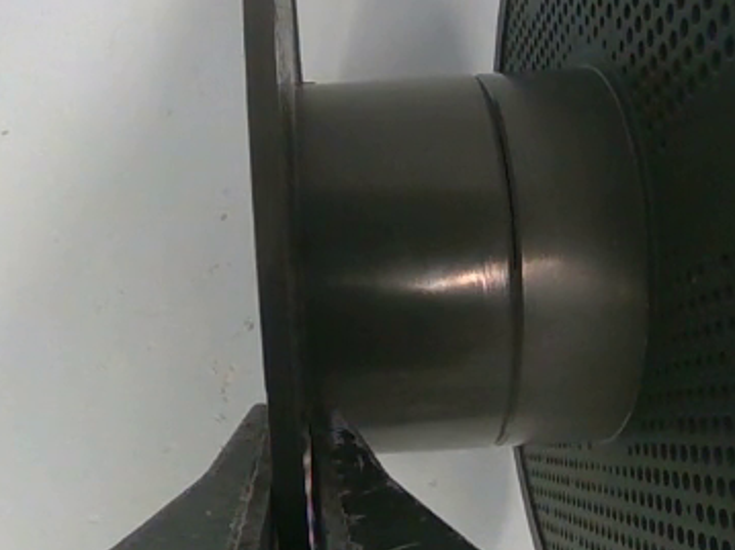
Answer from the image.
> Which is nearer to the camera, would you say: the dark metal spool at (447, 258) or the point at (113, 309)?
dark metal spool at (447, 258)
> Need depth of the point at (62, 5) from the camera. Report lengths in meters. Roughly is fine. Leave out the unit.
0.31
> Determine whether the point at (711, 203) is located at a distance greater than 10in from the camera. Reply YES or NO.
NO
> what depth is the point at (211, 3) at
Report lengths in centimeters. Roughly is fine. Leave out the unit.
31
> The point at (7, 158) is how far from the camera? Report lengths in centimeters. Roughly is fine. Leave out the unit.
30
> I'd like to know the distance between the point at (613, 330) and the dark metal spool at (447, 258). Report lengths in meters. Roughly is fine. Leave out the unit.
0.04
